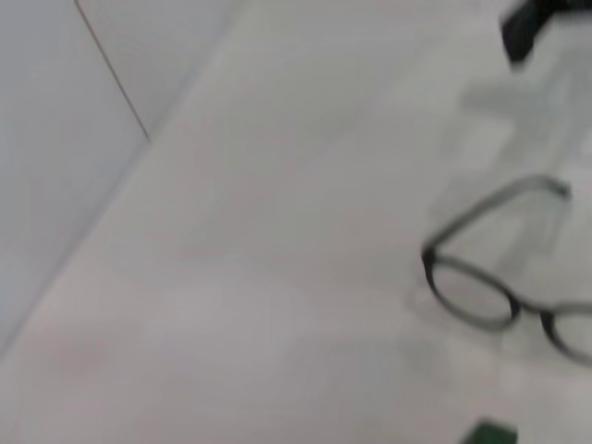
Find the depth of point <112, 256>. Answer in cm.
54 cm

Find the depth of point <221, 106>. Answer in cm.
64 cm

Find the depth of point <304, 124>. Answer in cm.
59 cm

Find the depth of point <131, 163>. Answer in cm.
60 cm

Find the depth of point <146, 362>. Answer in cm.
48 cm

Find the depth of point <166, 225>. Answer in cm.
55 cm

